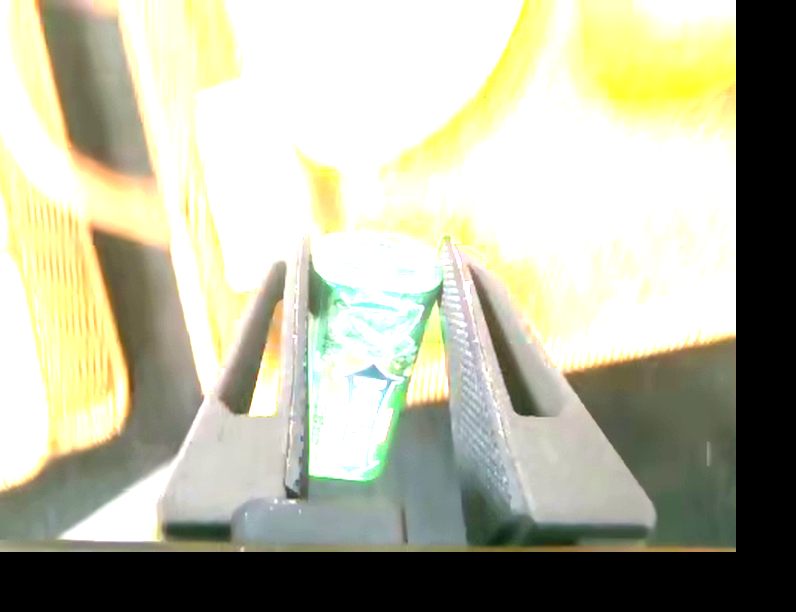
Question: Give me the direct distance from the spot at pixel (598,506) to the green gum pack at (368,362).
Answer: 6.1 centimeters

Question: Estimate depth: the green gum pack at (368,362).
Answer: 12.0 centimeters

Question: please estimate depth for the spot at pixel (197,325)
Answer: 20.7 centimeters

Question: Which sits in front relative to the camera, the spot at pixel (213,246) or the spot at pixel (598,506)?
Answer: The spot at pixel (598,506)

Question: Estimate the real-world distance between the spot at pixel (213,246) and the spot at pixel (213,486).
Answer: 16.8 centimeters

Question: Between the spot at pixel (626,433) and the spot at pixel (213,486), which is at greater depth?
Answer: The spot at pixel (626,433)

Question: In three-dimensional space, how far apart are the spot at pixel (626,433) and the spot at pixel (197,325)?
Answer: 20.4 centimeters

